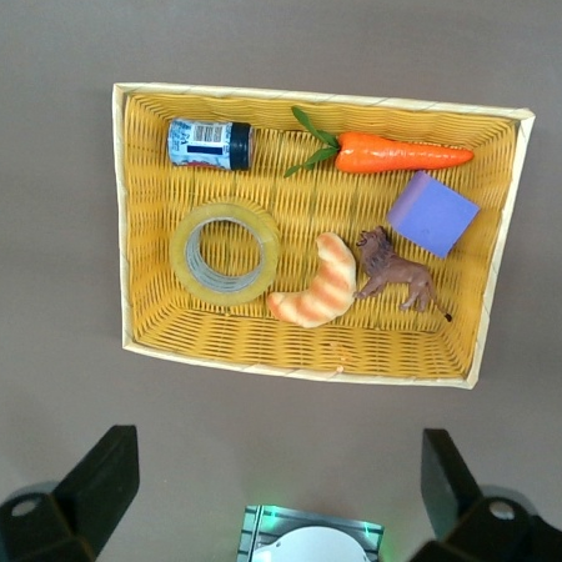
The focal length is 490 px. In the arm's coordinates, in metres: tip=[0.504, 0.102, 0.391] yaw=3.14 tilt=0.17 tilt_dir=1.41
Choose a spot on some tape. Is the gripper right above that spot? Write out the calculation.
Tape: pixel (215, 287)
Going straight down, the gripper lands at: (312, 219)
Error right in the picture ≈ -0.105 m
Error up in the picture ≈ -0.067 m
Picture right, in the arm's axes = (cos(yaw), sin(yaw)) = (cos(3.14), sin(3.14)) = (-1.000, 0.002)
Picture up, in the arm's axes = (-sin(yaw), cos(yaw)) = (-0.002, -1.000)
Move = error right × picture right + error up × picture up = -0.105 × (-1.000, 0.002) + (-0.067) × (-0.002, -1.000) = (0.105, 0.067) m
Goal = tip + move = (0.504, 0.102) + (0.105, 0.067) = (0.609, 0.169) m
Distance to move = √(0.105² + 0.067²) = 0.125 m
Lined up (within 0.02 m)? 0.125 ≥ 0.02, so no
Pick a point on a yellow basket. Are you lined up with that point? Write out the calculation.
Yellow basket: pixel (379, 344)
Going straight down, the gripper lands at: (312, 219)
Error right in the picture ≈ 0.075 m
Error up in the picture ≈ -0.143 m
Picture right, in the arm's axes = (cos(yaw), sin(yaw)) = (cos(3.14), sin(3.14)) = (-1.000, 0.002)
Picture up, in the arm's axes = (-sin(yaw), cos(yaw)) = (-0.002, -1.000)
Move = error right × picture right + error up × picture up = 0.075 × (-1.000, 0.002) + (-0.143) × (-0.002, -1.000) = (-0.075, 0.143) m
Goal = tip + move = (0.504, 0.102) + (-0.075, 0.143) = (0.429, 0.245) m
Distance to move = √((-0.075)² + 0.143²) = 0.161 m
Lined up (within 0.02 m)? 0.161 ≥ 0.02, so no
